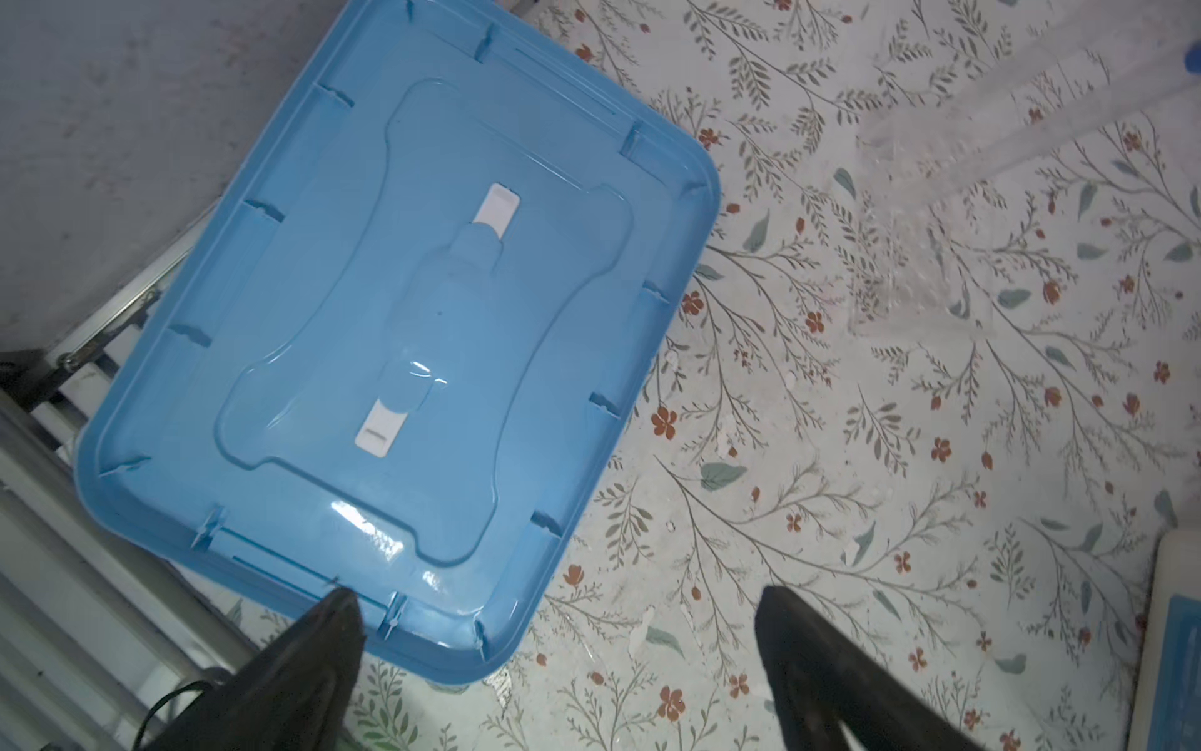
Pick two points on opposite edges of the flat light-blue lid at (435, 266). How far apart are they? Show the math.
True span ≈ 34.1 cm
Edge pixels: (265, 606), (549, 39)
Apparent span = √((549 − 265)² + (606 − 39)²) = 634 px
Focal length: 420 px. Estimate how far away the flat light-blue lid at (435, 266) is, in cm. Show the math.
Distance from the camera = focal length × true span / apparent span = 420 × 34.1 / 634 = 22.6 cm
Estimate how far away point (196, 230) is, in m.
0.272
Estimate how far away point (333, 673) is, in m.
0.082
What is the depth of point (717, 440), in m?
0.276
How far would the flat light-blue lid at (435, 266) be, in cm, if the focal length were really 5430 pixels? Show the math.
Distance from the camera = focal length × true span / apparent span = 5430 × 34.1 / 634 = 292.1 cm
